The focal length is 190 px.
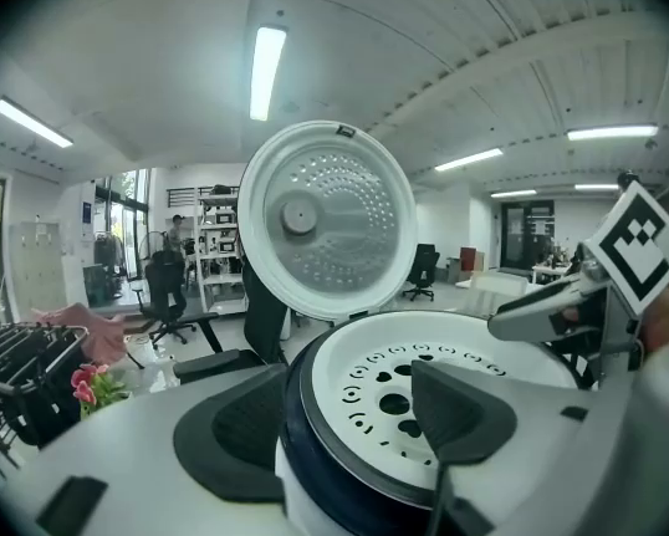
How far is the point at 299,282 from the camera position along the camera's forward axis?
0.218 m

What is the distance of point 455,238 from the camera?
4.457 m

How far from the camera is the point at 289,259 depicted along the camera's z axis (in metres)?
0.212

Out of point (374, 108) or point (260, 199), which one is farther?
point (374, 108)

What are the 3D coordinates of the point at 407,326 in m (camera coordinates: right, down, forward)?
(0.073, 0.059, 0.175)

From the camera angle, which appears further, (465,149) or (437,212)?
(437,212)

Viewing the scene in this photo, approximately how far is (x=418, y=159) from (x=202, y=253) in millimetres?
4383

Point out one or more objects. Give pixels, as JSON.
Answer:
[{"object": "cooker wall", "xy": [330, 491]}, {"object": "tray", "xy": [386, 387]}]

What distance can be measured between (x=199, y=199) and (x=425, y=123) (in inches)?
137.94

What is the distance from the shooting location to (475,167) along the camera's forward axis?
3.343 meters

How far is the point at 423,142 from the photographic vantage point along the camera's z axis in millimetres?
2747

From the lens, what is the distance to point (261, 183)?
185mm

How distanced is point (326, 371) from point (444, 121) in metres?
3.314

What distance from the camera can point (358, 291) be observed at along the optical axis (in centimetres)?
26.2

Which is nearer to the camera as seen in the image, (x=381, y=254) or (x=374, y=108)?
(x=381, y=254)

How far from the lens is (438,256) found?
3102 mm

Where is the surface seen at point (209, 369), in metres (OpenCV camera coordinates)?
(-0.422, 0.332, 0.518)

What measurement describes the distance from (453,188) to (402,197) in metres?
5.523
